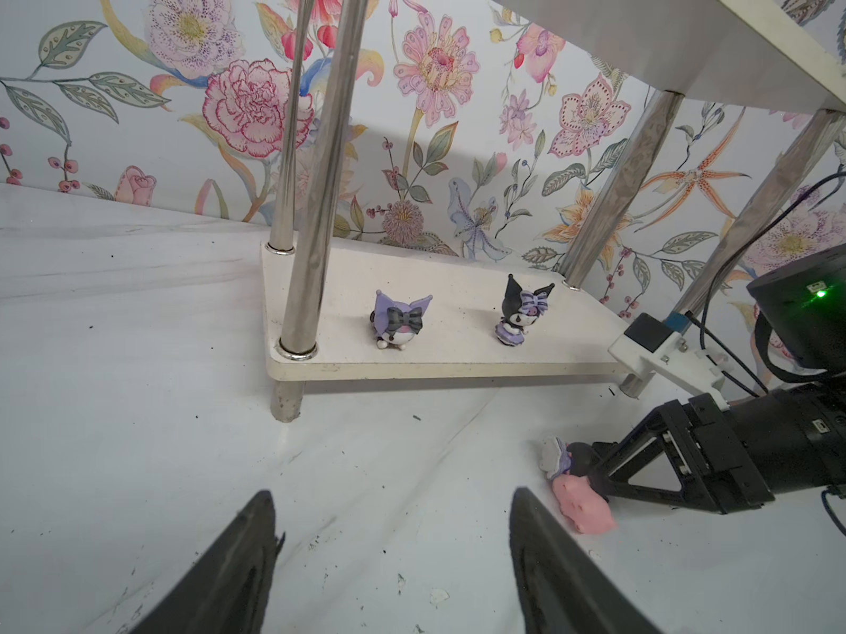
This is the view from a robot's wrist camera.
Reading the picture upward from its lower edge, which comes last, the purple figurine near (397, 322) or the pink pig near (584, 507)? The purple figurine.
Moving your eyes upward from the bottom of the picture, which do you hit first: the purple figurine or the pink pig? The pink pig.
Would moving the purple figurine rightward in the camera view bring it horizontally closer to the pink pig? Yes.
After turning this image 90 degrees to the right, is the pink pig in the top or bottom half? Bottom.
